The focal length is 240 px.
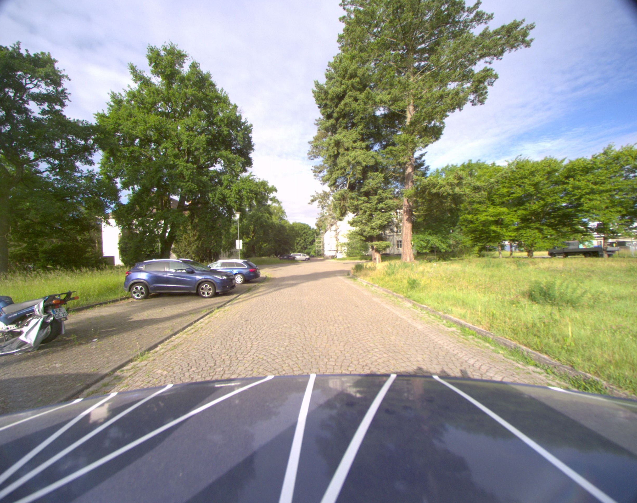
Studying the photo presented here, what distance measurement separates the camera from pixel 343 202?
21.6 meters

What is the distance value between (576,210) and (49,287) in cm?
3815

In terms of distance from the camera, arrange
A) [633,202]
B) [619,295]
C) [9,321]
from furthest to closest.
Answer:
[633,202], [619,295], [9,321]

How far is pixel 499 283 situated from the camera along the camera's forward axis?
8.84 meters

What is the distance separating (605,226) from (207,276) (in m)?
31.7

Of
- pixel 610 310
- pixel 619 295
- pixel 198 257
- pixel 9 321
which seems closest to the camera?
pixel 9 321

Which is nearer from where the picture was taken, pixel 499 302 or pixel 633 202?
pixel 499 302

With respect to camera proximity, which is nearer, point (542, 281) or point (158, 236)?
point (542, 281)

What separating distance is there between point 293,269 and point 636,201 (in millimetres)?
30852

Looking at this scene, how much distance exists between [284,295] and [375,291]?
13.5ft

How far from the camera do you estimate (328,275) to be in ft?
60.3

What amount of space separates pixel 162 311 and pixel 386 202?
59.2 ft

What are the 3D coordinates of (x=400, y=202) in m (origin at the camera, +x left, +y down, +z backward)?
(-8.37, -4.96, -24.57)

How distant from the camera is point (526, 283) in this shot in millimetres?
8534

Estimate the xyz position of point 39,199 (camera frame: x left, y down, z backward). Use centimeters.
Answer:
(1858, -345, -1554)

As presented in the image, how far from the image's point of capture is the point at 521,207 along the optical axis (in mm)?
25586

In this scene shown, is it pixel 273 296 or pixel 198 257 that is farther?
pixel 198 257

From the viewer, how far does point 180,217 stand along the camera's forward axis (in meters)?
25.8

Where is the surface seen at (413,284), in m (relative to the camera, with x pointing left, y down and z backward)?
(-3.24, 1.14, -8.17)

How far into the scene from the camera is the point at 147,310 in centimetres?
798

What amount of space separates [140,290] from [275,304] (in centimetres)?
557

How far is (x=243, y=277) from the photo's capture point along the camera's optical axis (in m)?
14.0

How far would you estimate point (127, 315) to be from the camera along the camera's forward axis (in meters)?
7.30
